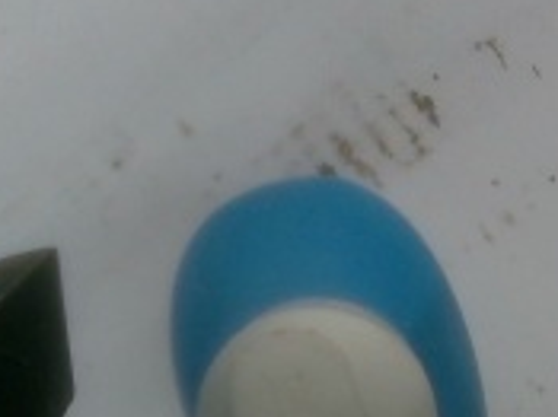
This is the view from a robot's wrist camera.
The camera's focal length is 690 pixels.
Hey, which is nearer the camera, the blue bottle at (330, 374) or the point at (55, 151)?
the blue bottle at (330, 374)

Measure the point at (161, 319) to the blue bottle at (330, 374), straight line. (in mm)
approx. 210 mm

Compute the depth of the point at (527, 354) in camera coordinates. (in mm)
approx. 270 mm

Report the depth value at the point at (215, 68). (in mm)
approx. 281 mm

